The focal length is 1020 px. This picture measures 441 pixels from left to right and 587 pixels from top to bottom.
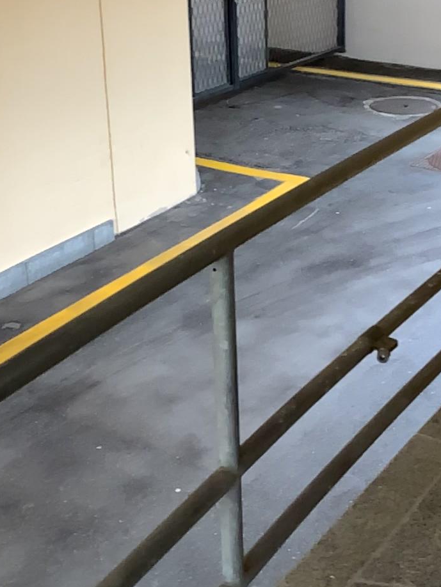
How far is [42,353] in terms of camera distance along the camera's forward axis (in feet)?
4.52

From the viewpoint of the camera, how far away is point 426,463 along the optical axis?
9.07 feet

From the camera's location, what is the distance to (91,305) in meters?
1.51

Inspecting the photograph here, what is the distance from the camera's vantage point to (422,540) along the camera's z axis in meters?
2.47

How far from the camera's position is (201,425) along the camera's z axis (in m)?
4.68

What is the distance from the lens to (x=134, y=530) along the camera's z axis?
13.0 ft

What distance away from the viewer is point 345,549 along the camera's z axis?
2.47 metres

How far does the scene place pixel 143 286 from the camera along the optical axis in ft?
5.42
